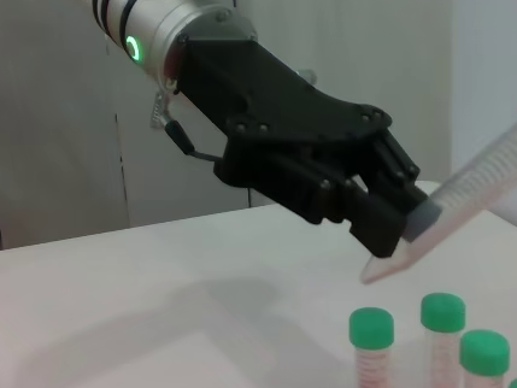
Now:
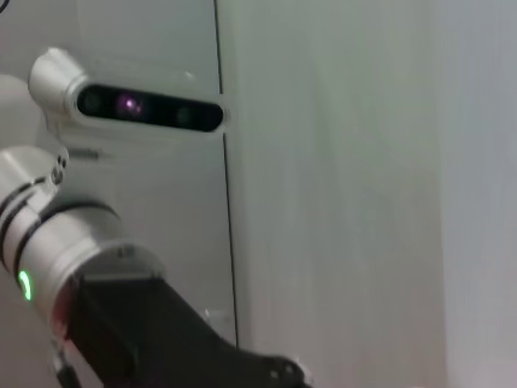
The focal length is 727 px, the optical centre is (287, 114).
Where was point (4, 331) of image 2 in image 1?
[26, 162]
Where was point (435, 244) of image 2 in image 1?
[440, 60]
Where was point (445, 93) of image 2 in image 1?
out of view
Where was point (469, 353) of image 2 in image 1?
[469, 147]
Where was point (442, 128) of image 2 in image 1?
out of view
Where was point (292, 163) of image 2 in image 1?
out of view
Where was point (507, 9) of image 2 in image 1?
out of view
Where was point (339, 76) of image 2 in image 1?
out of view
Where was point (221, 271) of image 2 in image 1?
hidden
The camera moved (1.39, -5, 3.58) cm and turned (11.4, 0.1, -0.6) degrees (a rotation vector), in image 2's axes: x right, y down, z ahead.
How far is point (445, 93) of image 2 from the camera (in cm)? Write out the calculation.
Same point in image 1: out of view, so can't triangulate
Depth: about 80.5 cm
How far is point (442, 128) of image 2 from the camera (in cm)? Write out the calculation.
Same point in image 1: out of view, so can't triangulate
Depth: about 81.8 cm
